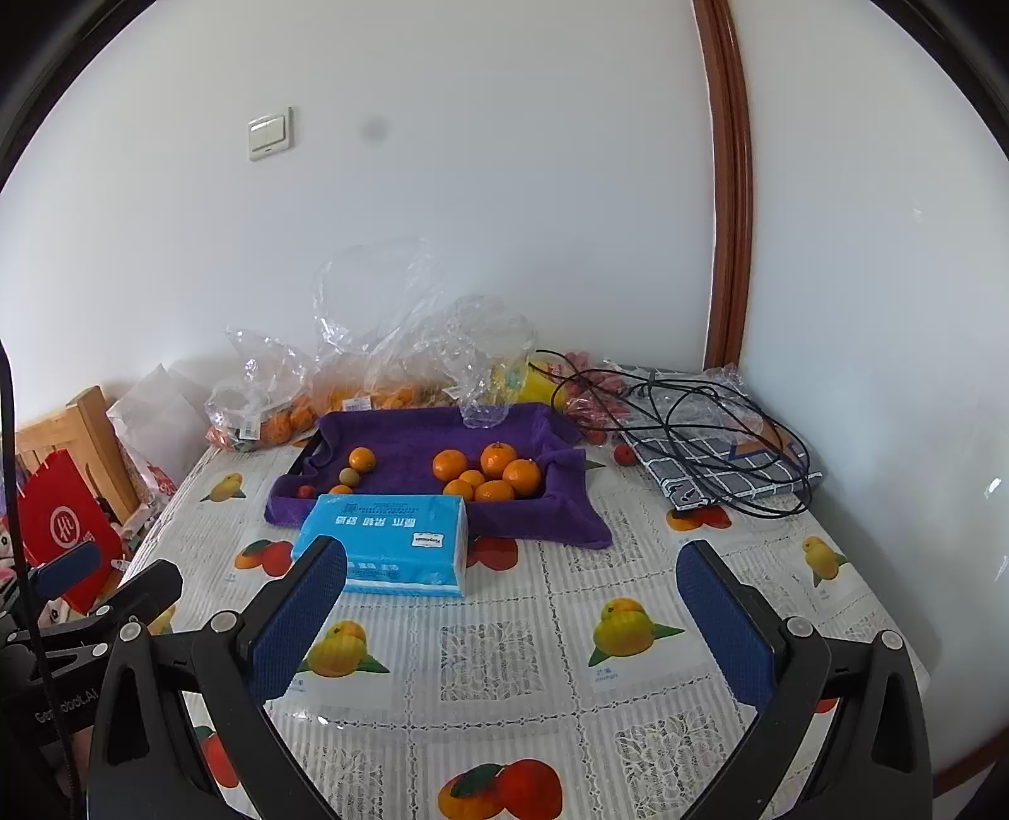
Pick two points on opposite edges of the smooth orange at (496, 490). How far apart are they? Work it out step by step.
Actual size ≈ 4.1 cm
Edges: (474, 491), (513, 490)
Apparent size = √((513 - 474)² + (491 - 490)²) = 39 px
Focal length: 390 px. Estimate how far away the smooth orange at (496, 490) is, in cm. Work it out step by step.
Distance = focal length × actual size / apparent size = 390 × 4.1 / 39 = 41.0 cm
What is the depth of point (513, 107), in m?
0.47
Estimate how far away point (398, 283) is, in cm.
48.1
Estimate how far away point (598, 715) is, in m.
0.22
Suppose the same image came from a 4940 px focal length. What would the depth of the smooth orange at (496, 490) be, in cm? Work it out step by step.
Distance = focal length × actual size / apparent size = 4940 × 4.1 / 39 = 519.3 cm
